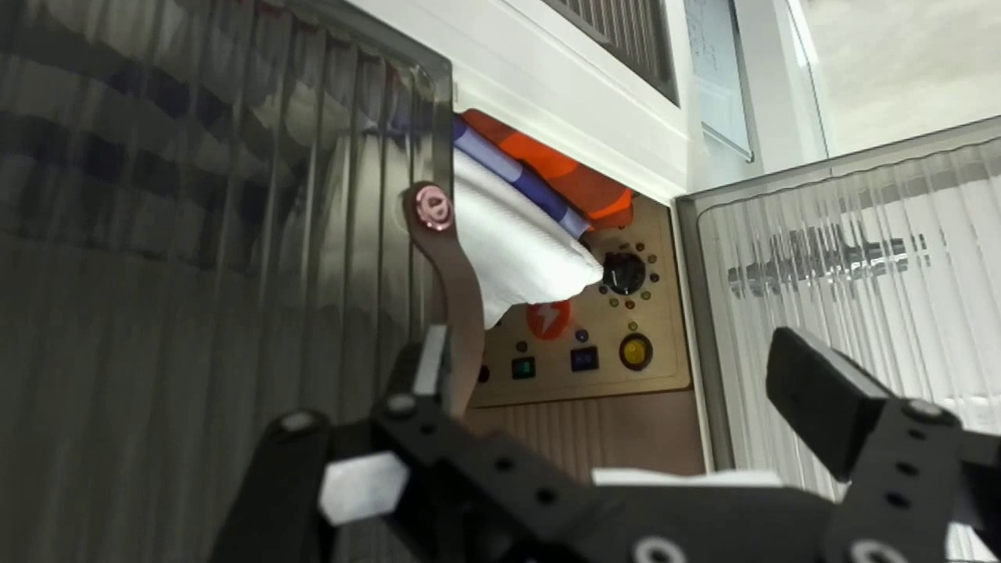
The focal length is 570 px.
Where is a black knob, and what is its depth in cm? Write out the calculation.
Location: (623, 264)
Endpoints: (624, 252), (624, 294)
Size in the image = 294 - 252 = 42 px
Real size ≈ 2.7 cm
Distance from the camera = focal length × real size / size in the image = 570 × 2.7 / 42 = 36.6 cm
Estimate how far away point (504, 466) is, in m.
0.091
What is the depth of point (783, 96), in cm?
67.6
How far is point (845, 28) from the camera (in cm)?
180.1
